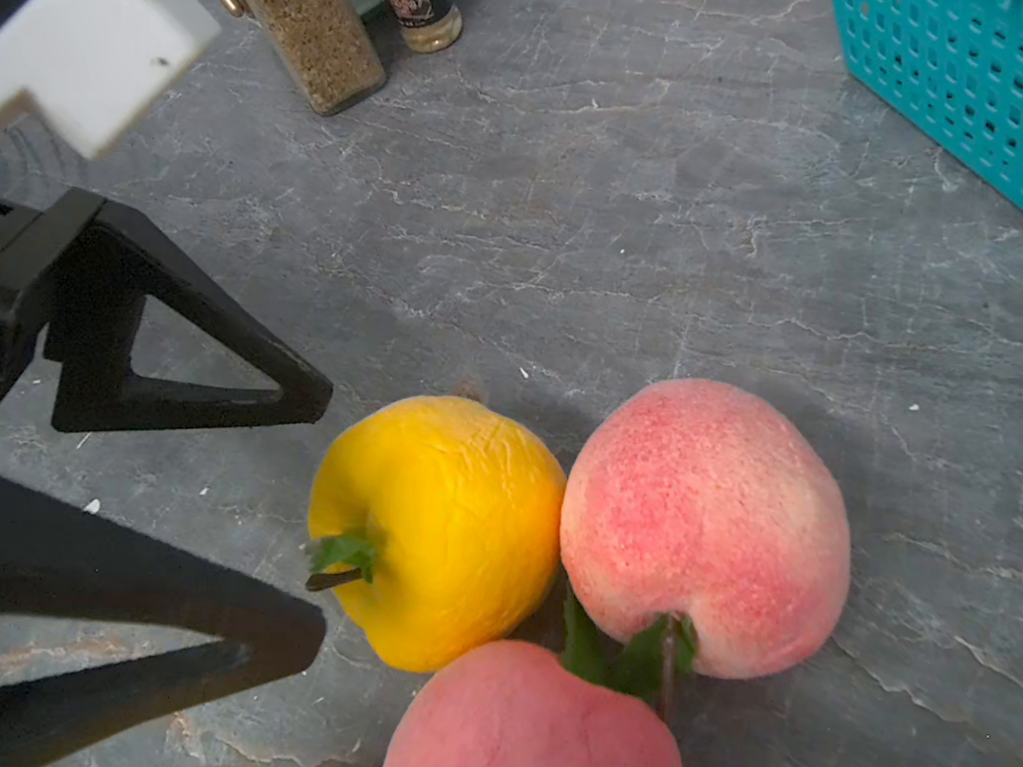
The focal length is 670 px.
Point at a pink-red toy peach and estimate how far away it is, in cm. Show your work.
Position in the image: (702, 515)
Endpoints: (572, 471), (847, 581)
Size in pixels = √((847 − 572)² + (581 − 471)²) = 296 px
Physical size ≈ 7.3 cm
Distance from the camera = focal length × physical size / size in pixels = 670 × 7.3 / 296 = 16.5 cm
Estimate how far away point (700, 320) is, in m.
0.28
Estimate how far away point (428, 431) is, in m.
0.19
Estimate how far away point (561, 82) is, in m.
0.39
